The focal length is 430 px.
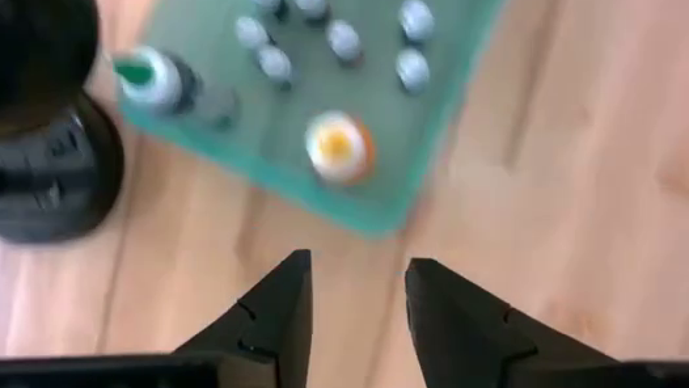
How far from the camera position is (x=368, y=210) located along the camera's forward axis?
302mm

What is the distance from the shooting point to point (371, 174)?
0.988 ft

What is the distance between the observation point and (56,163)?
0.971ft

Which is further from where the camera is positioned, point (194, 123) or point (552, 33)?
point (194, 123)

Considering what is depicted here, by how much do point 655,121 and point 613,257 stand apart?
0.092 m

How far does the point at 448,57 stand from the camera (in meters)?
0.293

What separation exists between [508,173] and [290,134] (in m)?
0.154

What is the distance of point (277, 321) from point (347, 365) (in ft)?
0.860

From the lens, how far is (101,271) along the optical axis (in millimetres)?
326

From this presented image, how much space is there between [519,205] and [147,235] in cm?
27.4

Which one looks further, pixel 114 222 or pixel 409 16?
pixel 114 222

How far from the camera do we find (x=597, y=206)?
0.938 ft

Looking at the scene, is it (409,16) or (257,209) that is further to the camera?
(257,209)

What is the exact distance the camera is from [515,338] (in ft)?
0.217

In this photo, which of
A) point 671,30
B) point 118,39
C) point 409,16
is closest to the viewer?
point 409,16

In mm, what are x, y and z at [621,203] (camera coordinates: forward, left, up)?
(284, -181, -6)

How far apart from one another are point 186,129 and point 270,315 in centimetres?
27.6

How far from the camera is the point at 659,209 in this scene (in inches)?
11.10

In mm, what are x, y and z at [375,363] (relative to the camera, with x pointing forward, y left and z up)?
(306, -22, -122)

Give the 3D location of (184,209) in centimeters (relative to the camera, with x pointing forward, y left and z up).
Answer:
(31.8, 12.3, -1.1)

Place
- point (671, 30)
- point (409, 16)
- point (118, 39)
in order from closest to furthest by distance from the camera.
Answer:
point (409, 16)
point (671, 30)
point (118, 39)

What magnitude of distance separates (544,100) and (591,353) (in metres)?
0.257

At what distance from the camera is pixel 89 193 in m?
0.300
